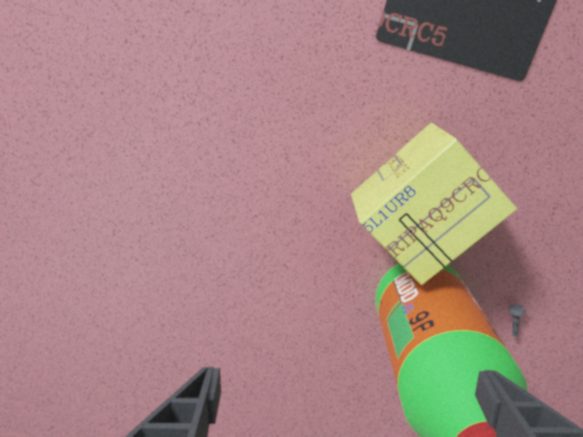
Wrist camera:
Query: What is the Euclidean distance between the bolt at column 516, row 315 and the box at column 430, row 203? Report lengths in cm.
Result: 12.0 cm
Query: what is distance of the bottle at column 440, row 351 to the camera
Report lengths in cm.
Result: 22.5 cm
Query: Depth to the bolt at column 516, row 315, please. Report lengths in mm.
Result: 316 mm
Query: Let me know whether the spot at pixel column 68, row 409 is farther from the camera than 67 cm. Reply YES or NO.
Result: NO
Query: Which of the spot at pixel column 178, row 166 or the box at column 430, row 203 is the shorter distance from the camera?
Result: The box at column 430, row 203
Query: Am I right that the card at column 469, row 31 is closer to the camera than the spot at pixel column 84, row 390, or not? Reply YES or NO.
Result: YES
